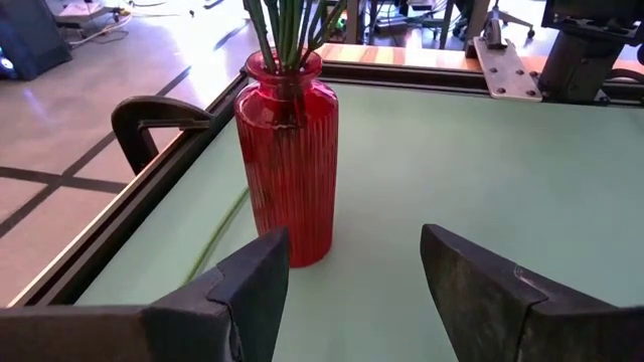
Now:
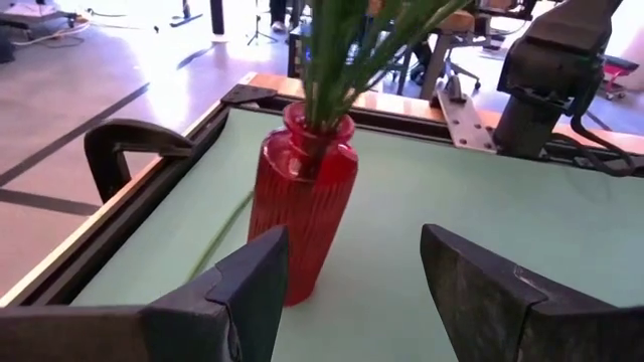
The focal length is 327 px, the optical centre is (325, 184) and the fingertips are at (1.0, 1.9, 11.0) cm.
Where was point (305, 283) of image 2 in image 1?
[317, 241]
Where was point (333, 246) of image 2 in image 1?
[338, 198]
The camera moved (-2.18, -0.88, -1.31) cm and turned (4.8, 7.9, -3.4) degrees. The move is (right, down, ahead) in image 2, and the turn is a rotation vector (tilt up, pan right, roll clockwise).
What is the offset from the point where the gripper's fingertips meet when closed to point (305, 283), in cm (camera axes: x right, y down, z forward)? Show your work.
In image 1: (317, 241)
Lens distortion: small
Corrected for the turn = (317, 241) rotated by (-4.8, -7.9, 3.4) degrees = (267, 269)
Shift in x = 267 − 305 = -38 px
Pixels from centre = 267 − 325 = -58 px
Depth = (focal length × move right − pixels from centre × move ahead) ÷ shift = (327 × (-2.18) − (-58) × (-1.31)) ÷ (-38) = (-712.86 − 75.98) ÷ (-38) = -788.84 ÷ (-38) = 20.8 cm
Right of the camera = (x − centre x) × depth ÷ focal length = (305 − 325) × 20.8 ÷ 327 = -1.3 cm
Down from the camera = (y − centre y) × depth ÷ focal length = (283 − 184) × 20.8 ÷ 327 = 6.3 cm
From the fingertips = (right, down, depth) − fingertips = (-1.3, 6.3, 20.8) − (1.0, 1.9, 11.0) = (-2.3, 4.4, 9.8) cm
Is that point where the fingertips would close? no
